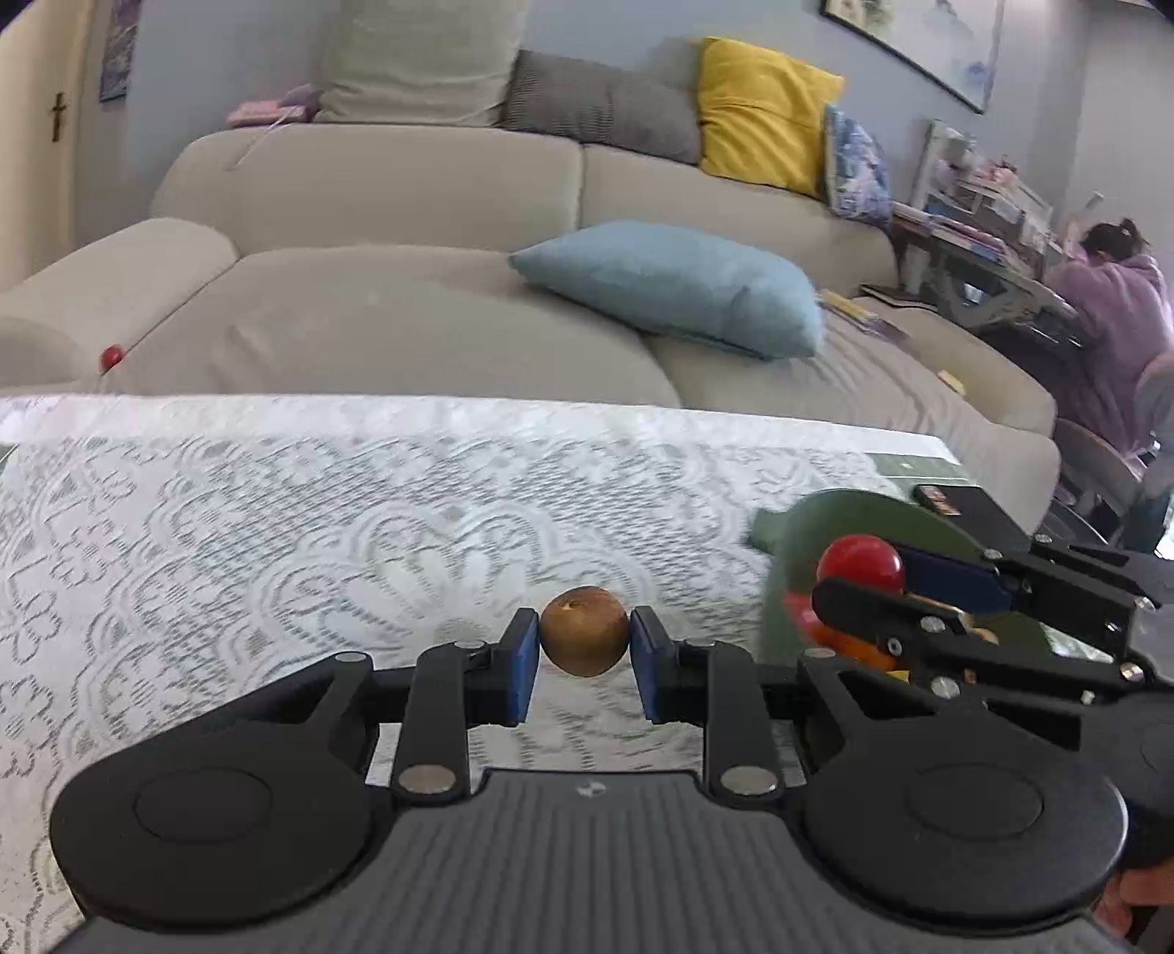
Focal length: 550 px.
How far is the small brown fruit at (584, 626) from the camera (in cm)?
14.9
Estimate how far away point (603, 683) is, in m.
0.275
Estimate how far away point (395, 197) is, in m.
0.976
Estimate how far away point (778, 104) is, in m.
1.095
